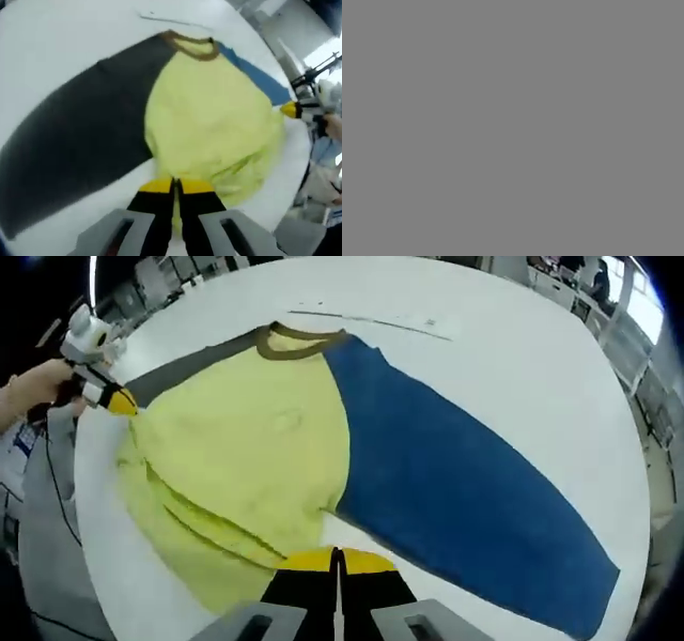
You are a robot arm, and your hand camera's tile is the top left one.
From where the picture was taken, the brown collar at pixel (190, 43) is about 23.6 cm away.
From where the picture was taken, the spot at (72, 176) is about 11.1 cm away.
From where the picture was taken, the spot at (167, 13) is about 26.0 cm away.
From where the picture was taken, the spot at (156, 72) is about 18.5 cm away.
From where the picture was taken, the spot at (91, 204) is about 11.1 cm away.
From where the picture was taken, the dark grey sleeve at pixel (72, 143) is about 12.1 cm away.
